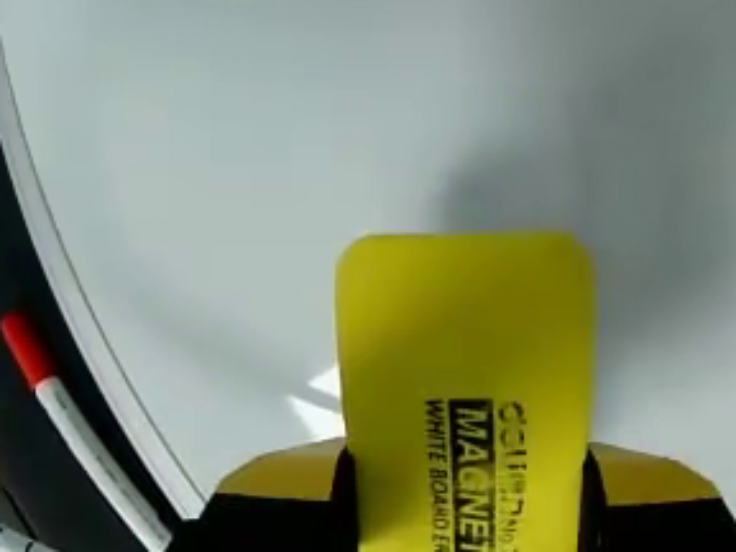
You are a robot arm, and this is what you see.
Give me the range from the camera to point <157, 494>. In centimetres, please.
Approx. 21.5cm
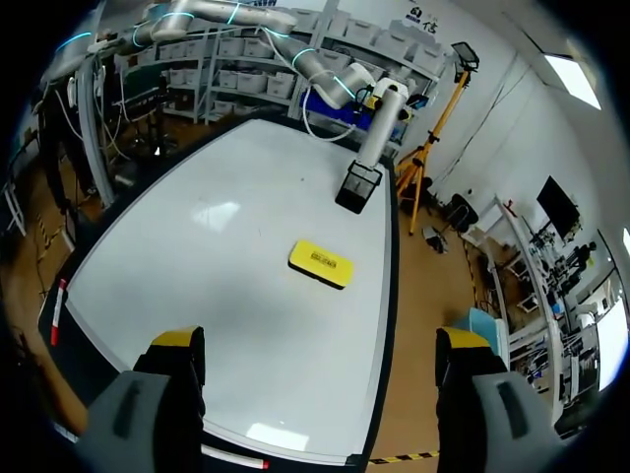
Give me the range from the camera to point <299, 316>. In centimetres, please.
Approx. 30.5cm
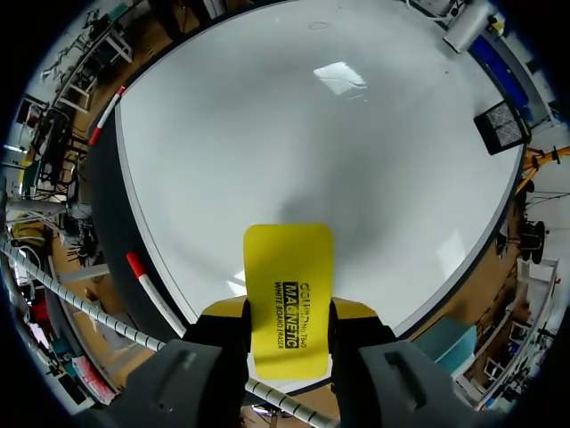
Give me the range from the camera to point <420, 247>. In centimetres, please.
Approx. 16.9cm
